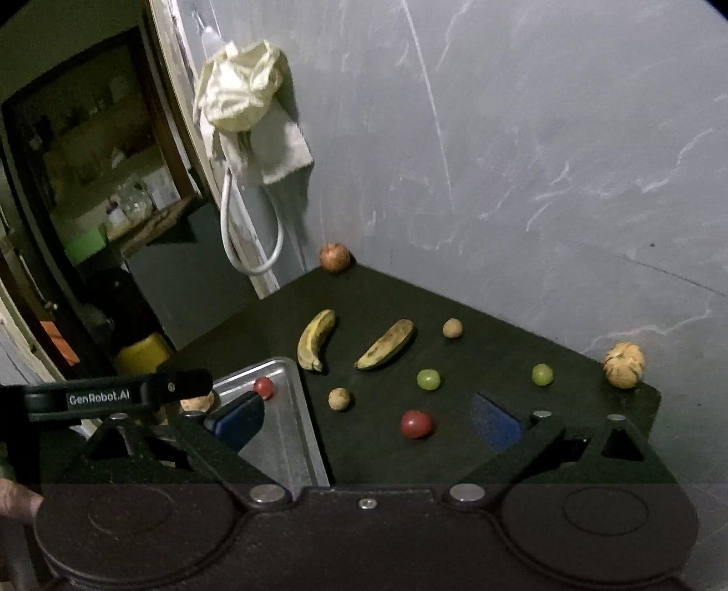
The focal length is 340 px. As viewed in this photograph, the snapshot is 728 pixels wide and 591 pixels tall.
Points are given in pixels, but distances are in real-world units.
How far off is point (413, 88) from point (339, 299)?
38.8 centimetres

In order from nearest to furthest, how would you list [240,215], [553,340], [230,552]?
1. [230,552]
2. [553,340]
3. [240,215]

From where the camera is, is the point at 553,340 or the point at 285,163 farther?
the point at 285,163

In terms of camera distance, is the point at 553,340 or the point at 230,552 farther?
the point at 553,340

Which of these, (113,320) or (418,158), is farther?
(113,320)

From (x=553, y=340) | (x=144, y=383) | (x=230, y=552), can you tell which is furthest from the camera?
(x=553, y=340)

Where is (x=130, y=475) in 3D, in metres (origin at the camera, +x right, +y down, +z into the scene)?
(-0.050, 0.034, 0.052)

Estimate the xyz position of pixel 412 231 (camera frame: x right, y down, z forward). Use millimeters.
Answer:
(69, -130, 533)

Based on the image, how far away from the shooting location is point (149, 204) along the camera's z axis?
1.671m

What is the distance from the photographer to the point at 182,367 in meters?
0.572

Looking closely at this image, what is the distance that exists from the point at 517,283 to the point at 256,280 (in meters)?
0.778

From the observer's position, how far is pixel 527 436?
78mm

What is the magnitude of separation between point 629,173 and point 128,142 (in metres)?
2.266

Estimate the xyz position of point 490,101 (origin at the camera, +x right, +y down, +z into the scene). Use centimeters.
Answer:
(13.0, -22.8, 30.0)

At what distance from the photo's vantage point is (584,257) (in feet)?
1.039

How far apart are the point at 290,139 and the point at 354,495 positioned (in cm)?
70.2

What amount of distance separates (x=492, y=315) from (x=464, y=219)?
5.97 inches

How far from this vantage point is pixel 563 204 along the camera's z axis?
305mm

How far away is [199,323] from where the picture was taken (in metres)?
1.261

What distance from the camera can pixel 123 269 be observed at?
1.525 m

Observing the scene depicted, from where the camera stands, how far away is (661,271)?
9.58 inches

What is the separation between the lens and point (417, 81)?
0.351m

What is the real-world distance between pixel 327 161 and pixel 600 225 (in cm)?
49.6
